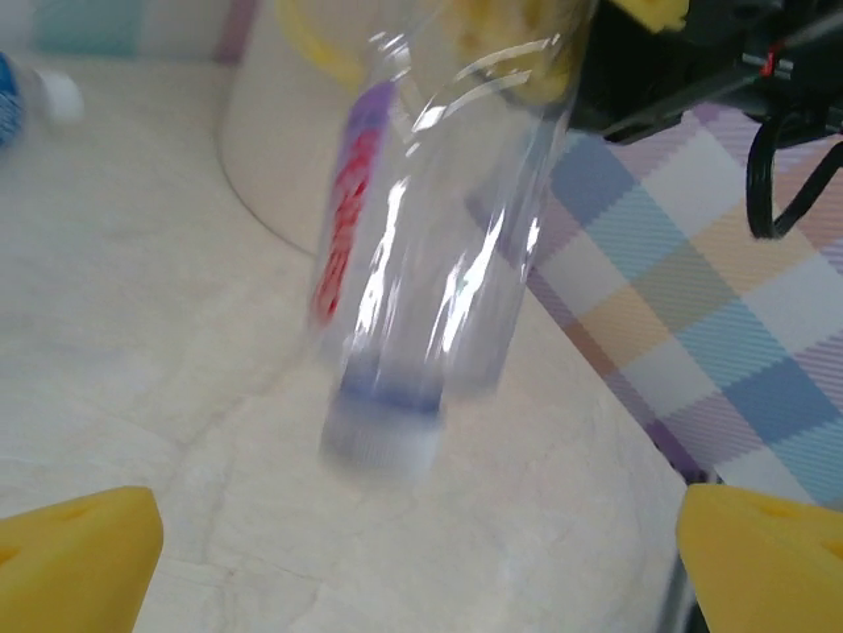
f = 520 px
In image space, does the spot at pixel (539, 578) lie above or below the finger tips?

Below.

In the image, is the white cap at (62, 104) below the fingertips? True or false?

False.

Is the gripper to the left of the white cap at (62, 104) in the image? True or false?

False.

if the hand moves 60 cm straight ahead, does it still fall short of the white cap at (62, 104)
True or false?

False.

